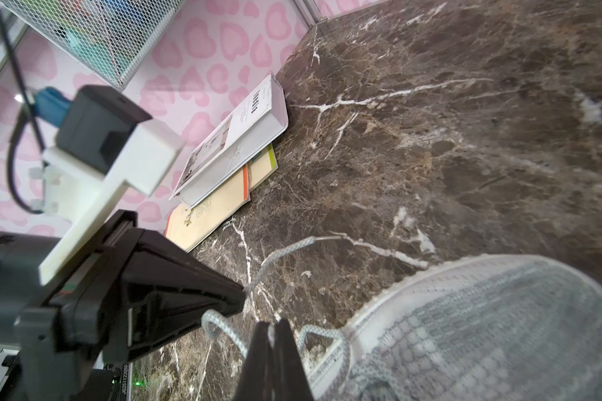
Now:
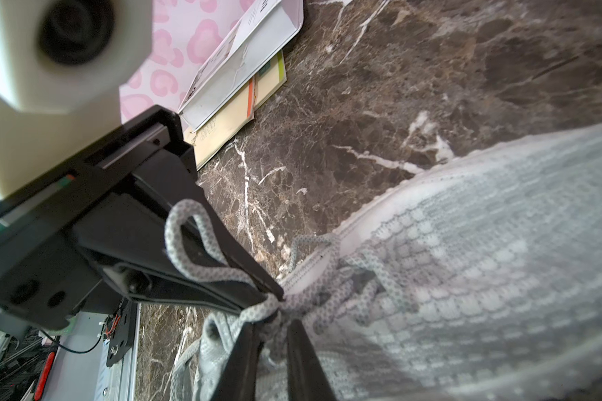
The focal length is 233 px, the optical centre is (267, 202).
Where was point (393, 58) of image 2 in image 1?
[369, 160]
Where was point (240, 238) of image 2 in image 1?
[247, 322]
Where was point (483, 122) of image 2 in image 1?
[451, 221]
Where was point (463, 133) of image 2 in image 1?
[437, 228]
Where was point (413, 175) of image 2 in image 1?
[404, 263]
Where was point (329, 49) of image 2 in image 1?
[313, 145]
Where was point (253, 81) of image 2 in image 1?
[247, 166]
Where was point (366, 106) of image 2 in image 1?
[353, 198]
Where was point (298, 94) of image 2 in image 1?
[291, 181]
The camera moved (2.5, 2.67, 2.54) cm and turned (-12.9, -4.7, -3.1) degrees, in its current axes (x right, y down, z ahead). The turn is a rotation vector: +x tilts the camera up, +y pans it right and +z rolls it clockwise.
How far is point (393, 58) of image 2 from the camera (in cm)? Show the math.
In image 1: (369, 160)
Lens distortion: small, but non-square pixels can throw off triangulation
Estimated depth: about 20.3 cm
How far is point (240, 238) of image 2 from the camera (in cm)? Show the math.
In image 1: (247, 322)
Lens distortion: small, but non-square pixels can throw off triangulation
Estimated depth: about 26.1 cm
